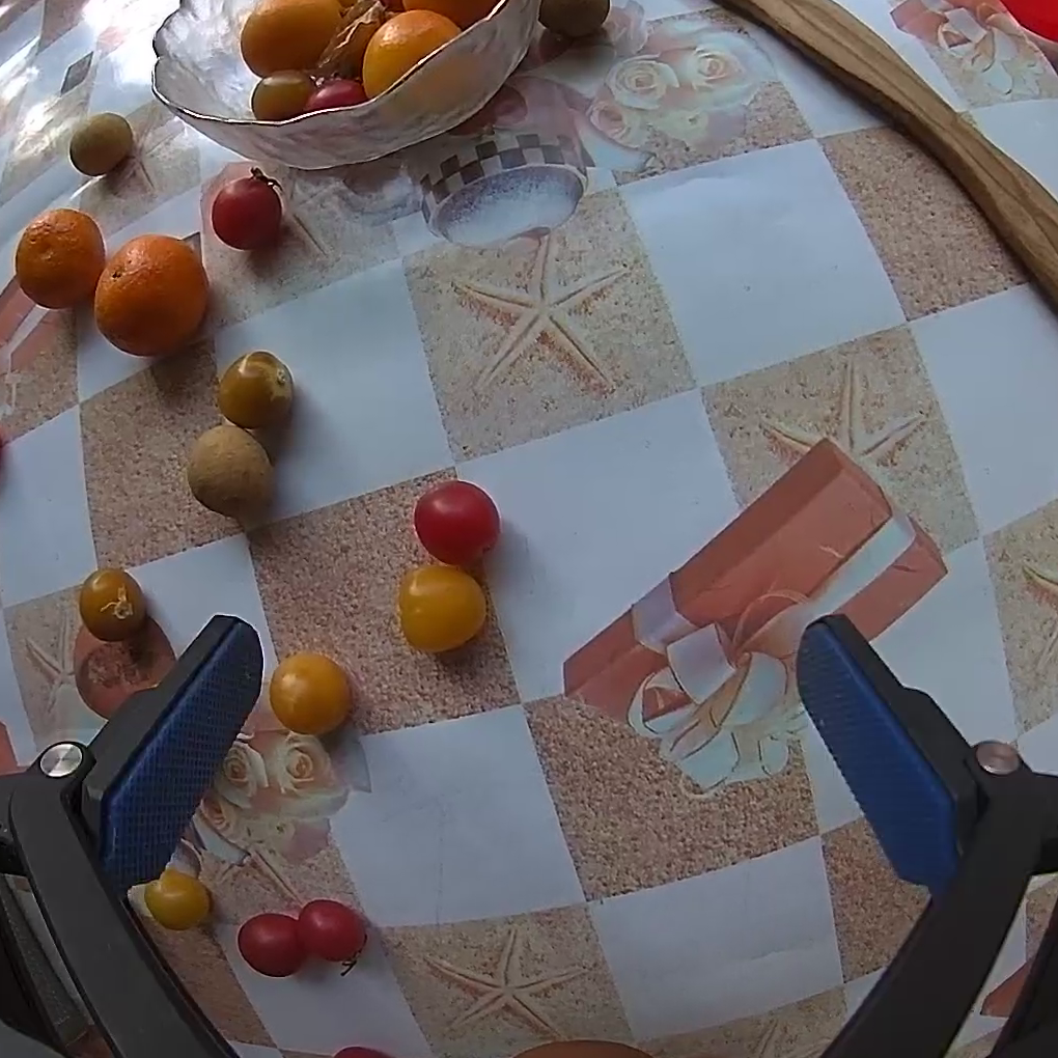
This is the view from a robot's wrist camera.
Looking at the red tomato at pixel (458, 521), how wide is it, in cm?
2.0 centimeters

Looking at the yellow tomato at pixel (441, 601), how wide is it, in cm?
2.1 centimeters

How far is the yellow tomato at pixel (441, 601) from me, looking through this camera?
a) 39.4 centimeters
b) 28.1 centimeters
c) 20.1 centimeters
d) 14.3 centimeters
d

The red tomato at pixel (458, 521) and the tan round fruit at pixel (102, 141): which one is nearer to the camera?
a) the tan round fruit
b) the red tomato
b

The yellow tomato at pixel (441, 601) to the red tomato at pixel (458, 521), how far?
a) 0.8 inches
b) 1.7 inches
a

